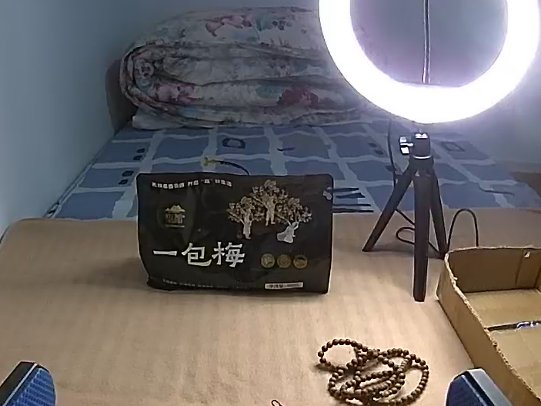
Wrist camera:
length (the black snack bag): 23.6 cm.
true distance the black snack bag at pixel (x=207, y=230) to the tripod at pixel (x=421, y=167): 27.8 cm.
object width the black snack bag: 14.0 cm.
